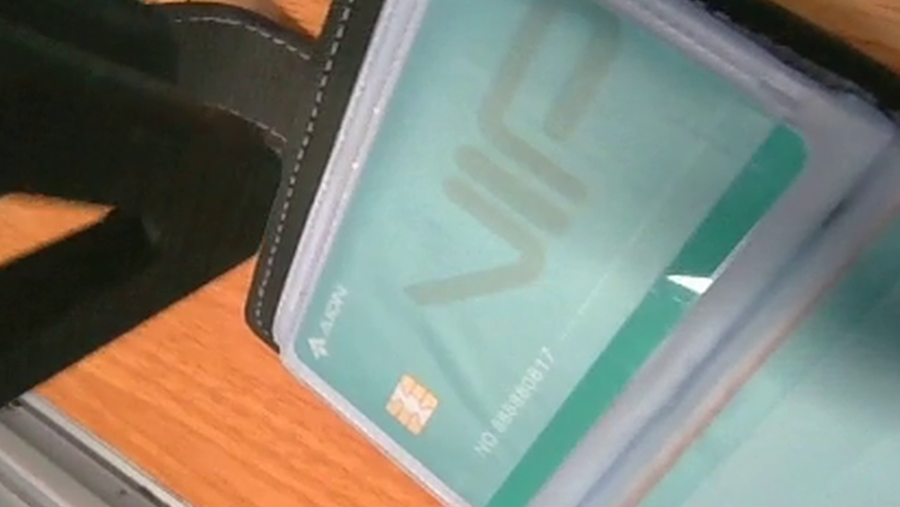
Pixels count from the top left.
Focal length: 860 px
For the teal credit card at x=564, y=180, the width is 5.4 cm.
